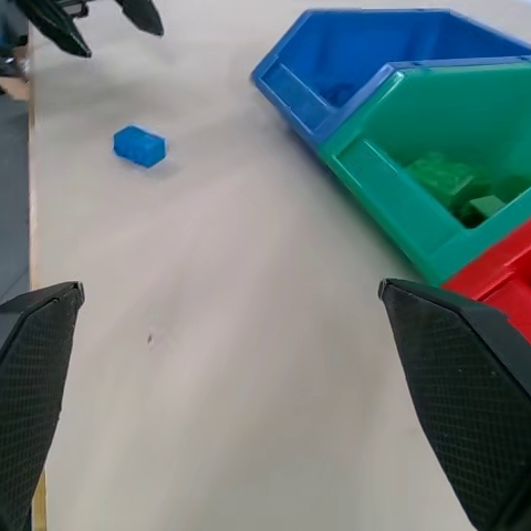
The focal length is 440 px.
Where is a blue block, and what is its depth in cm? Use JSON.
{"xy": [139, 146], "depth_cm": 29.1}
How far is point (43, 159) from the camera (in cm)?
30.8
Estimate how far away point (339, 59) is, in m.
0.352
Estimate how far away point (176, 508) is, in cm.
15.7
